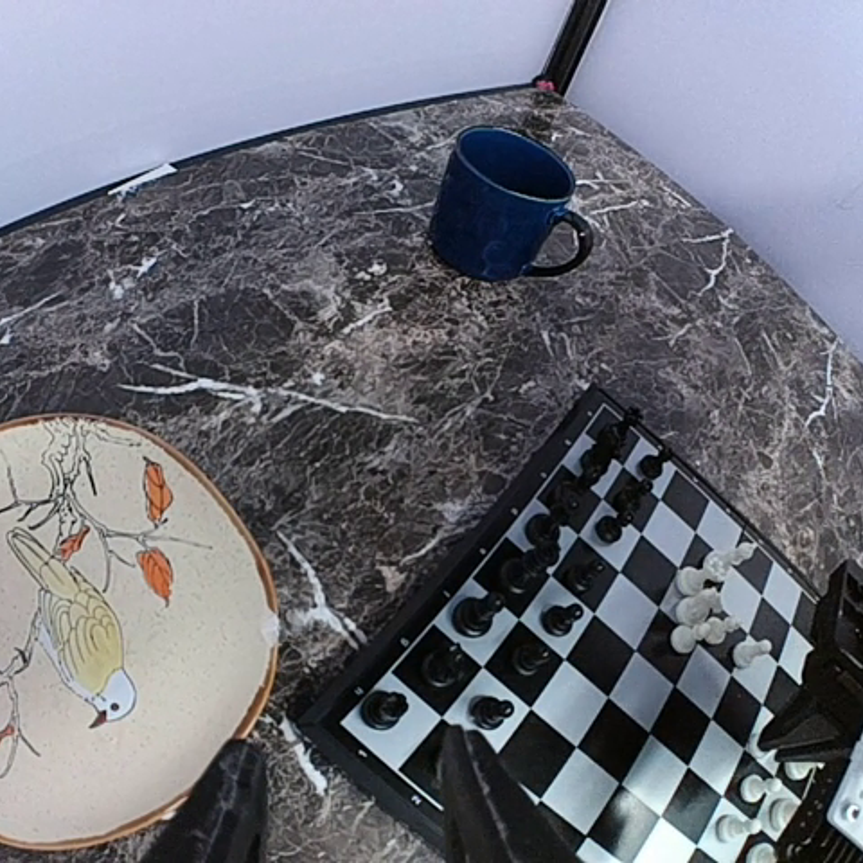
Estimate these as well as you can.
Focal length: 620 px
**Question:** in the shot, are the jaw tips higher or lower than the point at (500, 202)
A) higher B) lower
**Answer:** B) lower

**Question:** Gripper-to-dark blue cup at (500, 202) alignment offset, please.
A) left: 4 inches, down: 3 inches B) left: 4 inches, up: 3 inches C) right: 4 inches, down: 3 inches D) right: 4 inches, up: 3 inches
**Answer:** D) right: 4 inches, up: 3 inches

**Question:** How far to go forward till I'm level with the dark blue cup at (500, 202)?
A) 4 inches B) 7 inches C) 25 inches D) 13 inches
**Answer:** D) 13 inches

